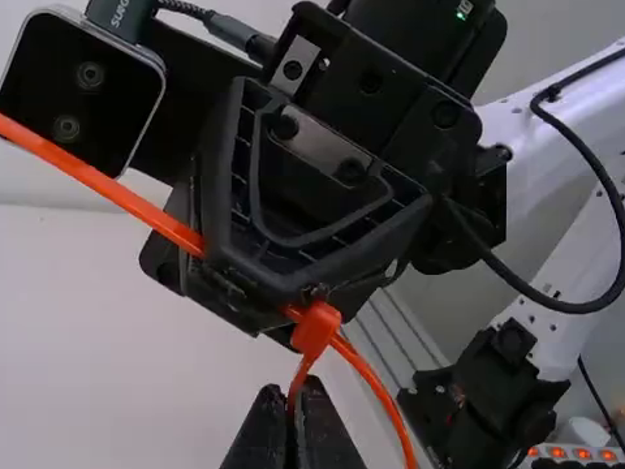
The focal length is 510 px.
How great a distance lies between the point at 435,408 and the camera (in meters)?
0.583

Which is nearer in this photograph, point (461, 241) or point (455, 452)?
point (461, 241)

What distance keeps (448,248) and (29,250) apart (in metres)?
0.660

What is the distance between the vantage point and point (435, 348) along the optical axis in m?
0.716

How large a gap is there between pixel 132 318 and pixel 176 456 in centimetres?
21.5

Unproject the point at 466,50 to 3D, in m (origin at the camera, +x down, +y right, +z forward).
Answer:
(-0.081, 0.067, 0.223)

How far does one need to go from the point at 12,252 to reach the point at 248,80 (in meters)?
0.692

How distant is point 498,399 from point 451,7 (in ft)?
1.206

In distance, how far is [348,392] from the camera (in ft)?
2.108

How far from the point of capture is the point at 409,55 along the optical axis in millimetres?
213

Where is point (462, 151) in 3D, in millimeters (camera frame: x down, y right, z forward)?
(-25, 44, 152)

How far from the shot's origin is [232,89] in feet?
0.455

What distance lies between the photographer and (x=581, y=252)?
0.426m

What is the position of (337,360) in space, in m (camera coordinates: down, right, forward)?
(0.169, 0.034, 0.691)

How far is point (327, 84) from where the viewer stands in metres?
0.161

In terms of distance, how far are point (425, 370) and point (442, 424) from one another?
8.4cm

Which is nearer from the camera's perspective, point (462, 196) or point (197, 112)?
point (197, 112)

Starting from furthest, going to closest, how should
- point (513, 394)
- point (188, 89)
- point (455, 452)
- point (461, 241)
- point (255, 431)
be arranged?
point (455, 452) > point (513, 394) > point (461, 241) > point (188, 89) > point (255, 431)

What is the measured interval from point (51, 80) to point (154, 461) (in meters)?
0.432

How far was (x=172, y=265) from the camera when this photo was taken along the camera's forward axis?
0.162 meters

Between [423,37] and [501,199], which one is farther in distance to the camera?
[501,199]

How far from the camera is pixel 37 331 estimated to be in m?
0.583

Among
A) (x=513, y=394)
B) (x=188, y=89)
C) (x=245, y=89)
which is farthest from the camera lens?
(x=513, y=394)
